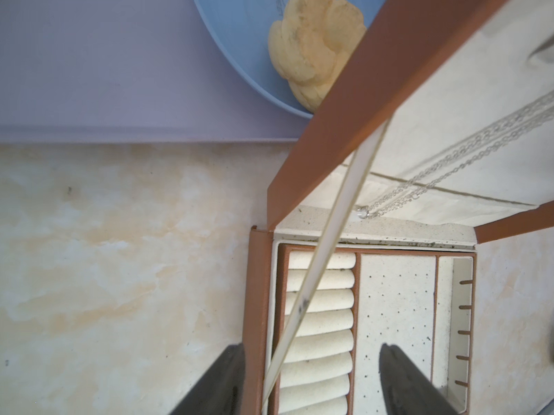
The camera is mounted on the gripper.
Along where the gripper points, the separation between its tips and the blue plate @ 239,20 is 6.8 inches.
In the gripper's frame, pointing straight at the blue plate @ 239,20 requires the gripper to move up.
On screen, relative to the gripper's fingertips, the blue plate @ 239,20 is higher.
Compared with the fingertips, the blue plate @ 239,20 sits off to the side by 2.1 inches left.
